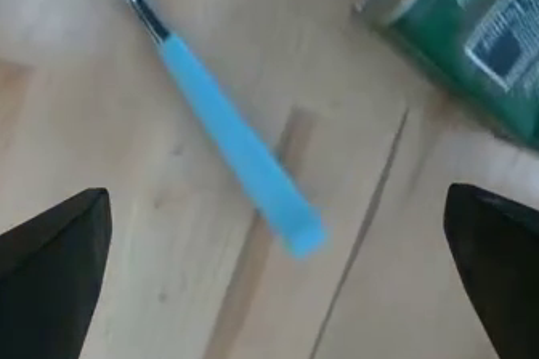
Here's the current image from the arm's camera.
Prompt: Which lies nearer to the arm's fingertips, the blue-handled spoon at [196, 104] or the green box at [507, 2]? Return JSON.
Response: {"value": "blue-handled spoon"}

